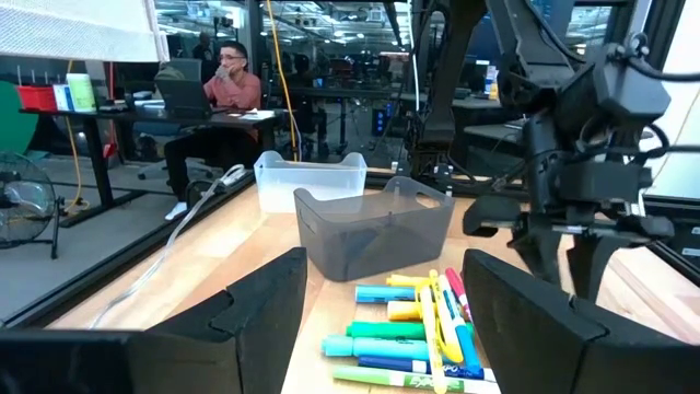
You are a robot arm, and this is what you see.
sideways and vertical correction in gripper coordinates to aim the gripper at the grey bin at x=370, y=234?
0.9 cm right, 12.4 cm down

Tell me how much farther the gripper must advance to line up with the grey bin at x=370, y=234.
Roughly 28.2 cm

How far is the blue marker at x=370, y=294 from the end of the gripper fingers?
Roughly 29.1 cm

